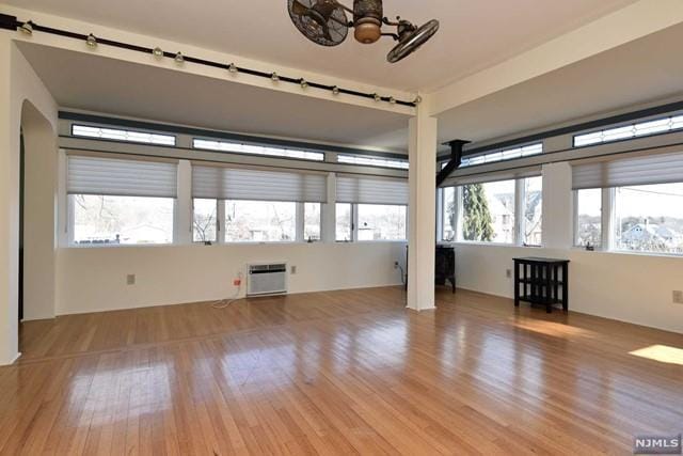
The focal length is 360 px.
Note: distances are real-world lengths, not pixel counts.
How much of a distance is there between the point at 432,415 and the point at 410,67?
318cm

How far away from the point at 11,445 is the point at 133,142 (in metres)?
3.84

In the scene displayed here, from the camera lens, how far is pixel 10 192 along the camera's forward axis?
2803 mm

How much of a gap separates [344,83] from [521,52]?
1.78 m

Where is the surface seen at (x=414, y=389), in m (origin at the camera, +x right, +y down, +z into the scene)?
(0.49, 1.09, 2.46)

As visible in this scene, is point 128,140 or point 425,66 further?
point 128,140

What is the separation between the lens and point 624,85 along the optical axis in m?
3.59

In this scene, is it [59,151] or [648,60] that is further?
[59,151]

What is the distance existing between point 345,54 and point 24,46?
2.60 m

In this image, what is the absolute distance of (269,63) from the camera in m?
3.64

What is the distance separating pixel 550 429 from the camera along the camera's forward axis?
197 cm

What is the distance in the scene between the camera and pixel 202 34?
3.11 m

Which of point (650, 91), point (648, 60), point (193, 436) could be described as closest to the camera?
point (193, 436)

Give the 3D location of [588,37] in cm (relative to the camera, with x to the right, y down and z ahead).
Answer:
(197, -151, 290)

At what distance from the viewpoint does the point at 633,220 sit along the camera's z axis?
14.3 ft

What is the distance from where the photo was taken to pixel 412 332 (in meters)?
3.74

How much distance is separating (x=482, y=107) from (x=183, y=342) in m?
4.07

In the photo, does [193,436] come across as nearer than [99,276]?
Yes

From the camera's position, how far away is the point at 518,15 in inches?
109

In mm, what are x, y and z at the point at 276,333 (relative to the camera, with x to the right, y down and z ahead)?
(-650, 1064, 3662)

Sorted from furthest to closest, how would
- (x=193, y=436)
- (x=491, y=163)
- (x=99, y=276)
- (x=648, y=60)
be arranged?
(x=491, y=163)
(x=99, y=276)
(x=648, y=60)
(x=193, y=436)

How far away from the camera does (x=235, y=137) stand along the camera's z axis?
214 inches

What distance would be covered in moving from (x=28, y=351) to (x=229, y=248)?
2584mm
